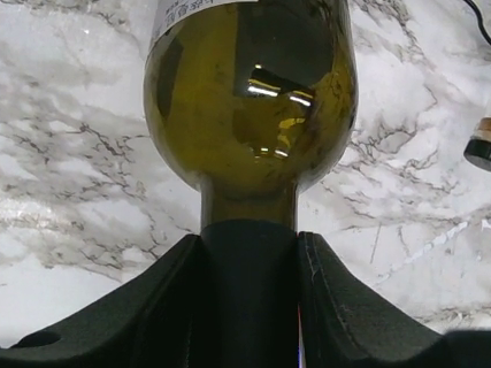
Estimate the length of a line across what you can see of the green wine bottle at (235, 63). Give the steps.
Actual size ≈ 6.2 cm
Edge pixels: (147, 63), (353, 63)
Apparent size = 353 - 147 = 206 px
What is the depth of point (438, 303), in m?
0.392
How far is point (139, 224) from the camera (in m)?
0.313
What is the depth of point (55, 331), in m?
0.078
